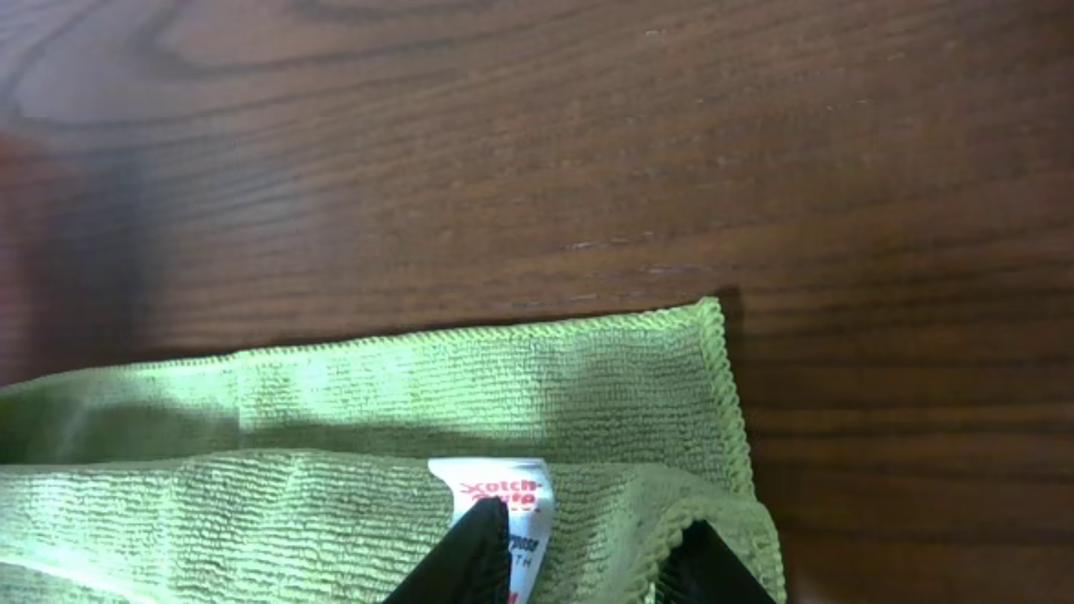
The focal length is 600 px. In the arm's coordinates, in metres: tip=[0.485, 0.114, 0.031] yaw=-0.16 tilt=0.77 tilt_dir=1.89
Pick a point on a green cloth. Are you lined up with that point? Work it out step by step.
Green cloth: pixel (225, 509)
Spot straight below the gripper: (651, 526)
Error right in the image ≈ -0.120 m
Error up in the image ≈ 0.000 m
Image right, in the arm's axes = (cos(yaw), sin(yaw)) = (cos(-0.16), sin(-0.16)) = (0.987, -0.159)
Image up, in the arm's axes = (-sin(yaw), cos(yaw)) = (0.159, 0.987)
Move = error right × image right + error up × image up = -0.120 × (0.987, -0.159) + 0.000 × (0.159, 0.987) = (-0.118, 0.019) m
New position = tip + move = (0.485, 0.114) + (-0.118, 0.019) = (0.367, 0.133) m
Distance to move = √((-0.118)² + 0.019²) = 0.120 m
Lined up (within 0.02 m)? 0.120 ≥ 0.02, so no
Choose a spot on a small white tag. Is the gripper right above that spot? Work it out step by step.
Small white tag: pixel (509, 478)
Spot straight below the gripper: (651, 526)
Error right in the image ≈ -0.033 m
Error up in the image ≈ 0.010 m
Image right, in the arm's axes = (cos(yaw), sin(yaw)) = (cos(-0.16), sin(-0.16)) = (0.987, -0.159)
Image up, in the arm's axes = (-sin(yaw), cos(yaw)) = (0.159, 0.987)
Move = error right × image right + error up × image up = -0.033 × (0.987, -0.159) + 0.010 × (0.159, 0.987) = (-0.031, 0.015) m
New position = tip + move = (0.485, 0.114) + (-0.031, 0.015) = (0.454, 0.129) m
Distance to move = √((-0.031)² + 0.015²) = 0.034 m
Lined up (within 0.02 m)? 0.034 ≥ 0.02, so no
